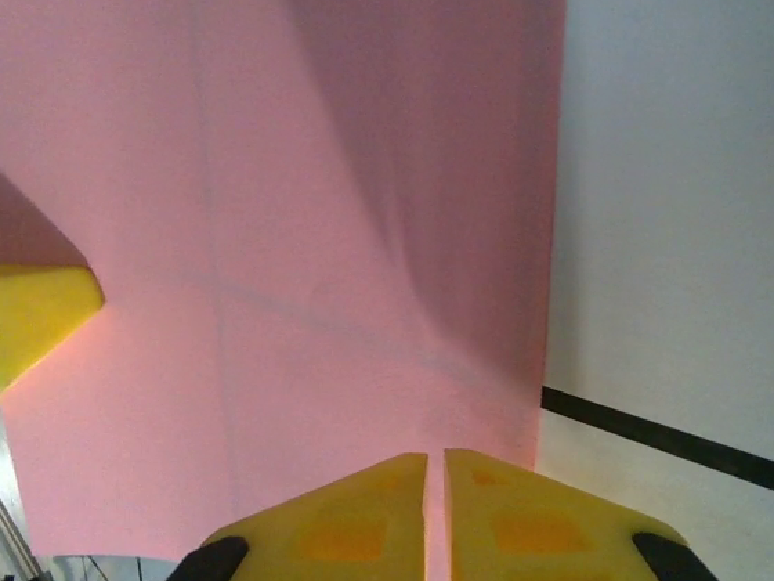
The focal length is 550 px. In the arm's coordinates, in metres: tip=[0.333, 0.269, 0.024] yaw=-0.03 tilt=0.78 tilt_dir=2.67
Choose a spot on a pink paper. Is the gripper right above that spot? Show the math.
Pink paper: pixel (289, 141)
Spot straight below the gripper: (474, 456)
Offset right in the image ~ -0.048 m
Offset up in the image ~ 0.061 m
Image right, in the arm's axes = (cos(yaw), sin(yaw)) = (cos(-0.03), sin(-0.03)) = (1.000, -0.030)
Image up, in the arm's axes = (-sin(yaw), cos(yaw)) = (0.030, 1.000)
Move = offset right * image right + offset up * image up = -0.048 * (1.000, -0.030) + 0.061 * (0.030, 1.000) = (-0.046, 0.062) m
Goal = tip + move = (0.333, 0.269) + (-0.046, 0.062) = (0.287, 0.331) m
Distance to move = sqrt((-0.046)**2 + 0.062**2) = 0.077 m
Lined up (within 0.02 m)? 0.077 >= 0.02, so no
